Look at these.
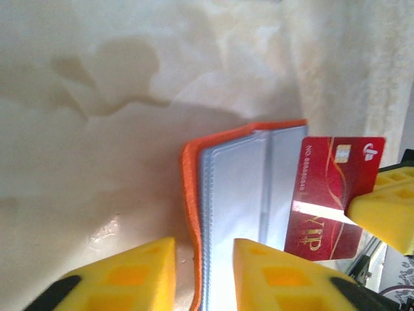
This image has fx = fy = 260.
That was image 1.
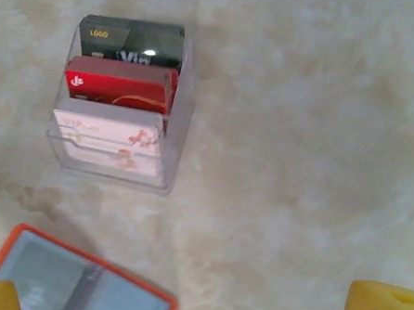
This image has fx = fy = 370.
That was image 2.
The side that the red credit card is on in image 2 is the left.
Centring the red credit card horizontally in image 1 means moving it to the left.
